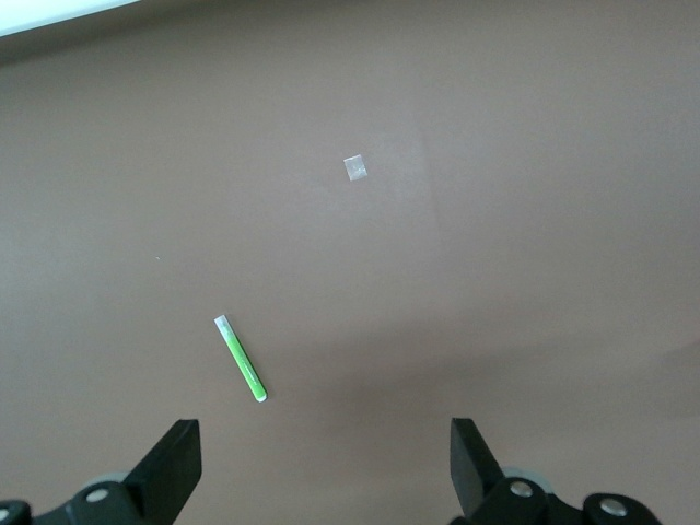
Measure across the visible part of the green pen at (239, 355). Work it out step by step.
Actual size ≈ 13.2 cm
Edges: (219, 316), (263, 400)
Size in pixels = √((263 − 219)² + (400 − 316)²) = 95 px
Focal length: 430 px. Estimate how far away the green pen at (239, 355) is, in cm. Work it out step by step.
Depth = focal length × actual size / size in pixels = 430 × 13.2 / 95 = 59.7 cm
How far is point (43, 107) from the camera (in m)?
0.585
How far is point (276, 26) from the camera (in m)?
0.555
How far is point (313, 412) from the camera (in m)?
0.591
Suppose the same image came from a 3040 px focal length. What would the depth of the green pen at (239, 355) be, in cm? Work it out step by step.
Depth = focal length × actual size / size in pixels = 3040 × 13.2 / 95 = 422.4 cm
